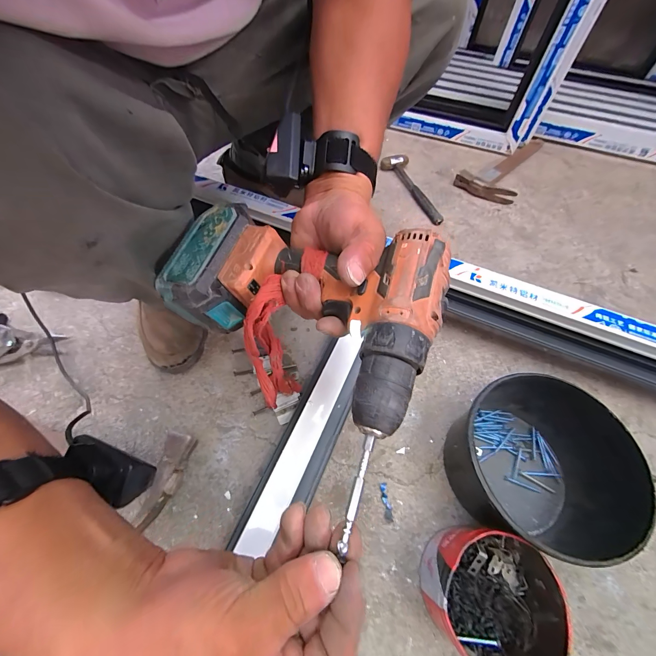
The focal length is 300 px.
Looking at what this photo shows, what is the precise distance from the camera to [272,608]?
0.146 metres

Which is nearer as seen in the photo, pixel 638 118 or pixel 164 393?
pixel 164 393

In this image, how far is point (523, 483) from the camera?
0.392 m

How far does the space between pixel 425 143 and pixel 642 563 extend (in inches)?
38.26

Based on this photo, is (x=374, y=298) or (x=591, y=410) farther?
(x=591, y=410)

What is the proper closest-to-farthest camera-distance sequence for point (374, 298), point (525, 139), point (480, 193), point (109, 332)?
point (374, 298) → point (109, 332) → point (480, 193) → point (525, 139)

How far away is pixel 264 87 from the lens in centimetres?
34.5

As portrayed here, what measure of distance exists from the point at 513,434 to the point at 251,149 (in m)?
0.628

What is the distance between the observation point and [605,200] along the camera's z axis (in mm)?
745

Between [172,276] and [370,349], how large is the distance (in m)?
0.198

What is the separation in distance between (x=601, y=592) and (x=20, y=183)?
61.1 cm

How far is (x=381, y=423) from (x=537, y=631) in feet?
1.045

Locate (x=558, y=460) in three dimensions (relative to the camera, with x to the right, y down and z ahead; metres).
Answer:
(0.304, 0.175, 0.401)

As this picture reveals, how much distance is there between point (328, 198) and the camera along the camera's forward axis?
0.269 metres

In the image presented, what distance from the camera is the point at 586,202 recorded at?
2.470 feet

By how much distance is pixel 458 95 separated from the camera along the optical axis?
108.8cm

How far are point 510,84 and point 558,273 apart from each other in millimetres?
846

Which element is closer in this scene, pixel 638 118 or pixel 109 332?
pixel 109 332

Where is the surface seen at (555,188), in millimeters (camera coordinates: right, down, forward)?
(587, -360, 785)

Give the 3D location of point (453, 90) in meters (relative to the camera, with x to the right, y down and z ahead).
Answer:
(0.449, -0.849, 1.091)

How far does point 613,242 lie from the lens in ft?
2.235

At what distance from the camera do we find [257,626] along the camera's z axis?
0.140 meters

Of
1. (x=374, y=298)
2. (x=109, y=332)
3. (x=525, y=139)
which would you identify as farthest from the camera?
(x=525, y=139)
